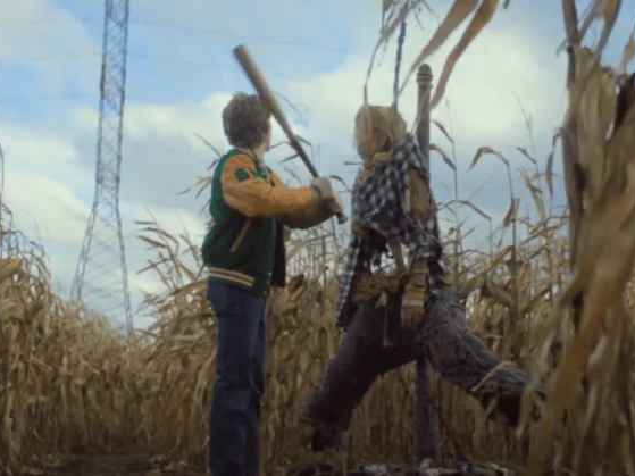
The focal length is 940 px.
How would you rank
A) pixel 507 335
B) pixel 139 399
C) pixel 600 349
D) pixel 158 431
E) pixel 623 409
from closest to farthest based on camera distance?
pixel 600 349 < pixel 623 409 < pixel 507 335 < pixel 158 431 < pixel 139 399

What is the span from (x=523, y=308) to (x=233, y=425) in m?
1.54

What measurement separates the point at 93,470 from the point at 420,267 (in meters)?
3.13

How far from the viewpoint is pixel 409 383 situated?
4.42 metres

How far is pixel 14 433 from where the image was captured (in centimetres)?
499

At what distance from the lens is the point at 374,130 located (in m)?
3.51

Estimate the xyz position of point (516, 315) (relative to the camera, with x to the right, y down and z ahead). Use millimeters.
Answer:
(883, 343, 4133)

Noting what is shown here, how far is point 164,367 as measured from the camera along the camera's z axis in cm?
572

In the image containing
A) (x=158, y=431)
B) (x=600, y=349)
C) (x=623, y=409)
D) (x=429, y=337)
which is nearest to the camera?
(x=600, y=349)

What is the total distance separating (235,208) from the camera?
3273mm

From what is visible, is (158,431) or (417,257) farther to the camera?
(158,431)

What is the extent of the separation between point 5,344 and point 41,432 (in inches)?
58.0

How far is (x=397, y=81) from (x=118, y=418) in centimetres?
682

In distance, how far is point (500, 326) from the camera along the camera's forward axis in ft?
14.3

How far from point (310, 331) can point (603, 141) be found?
11.9 feet

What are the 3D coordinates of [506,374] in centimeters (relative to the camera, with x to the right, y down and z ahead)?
(60, 43, 295)

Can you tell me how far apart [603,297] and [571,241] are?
0.92ft

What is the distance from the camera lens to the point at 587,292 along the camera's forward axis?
700 millimetres

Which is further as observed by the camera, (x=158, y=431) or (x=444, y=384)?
(x=158, y=431)

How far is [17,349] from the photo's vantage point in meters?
5.07

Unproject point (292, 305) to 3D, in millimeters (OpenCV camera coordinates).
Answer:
(-116, 311, 4363)

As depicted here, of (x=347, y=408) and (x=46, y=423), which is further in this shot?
(x=46, y=423)

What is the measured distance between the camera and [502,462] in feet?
13.3
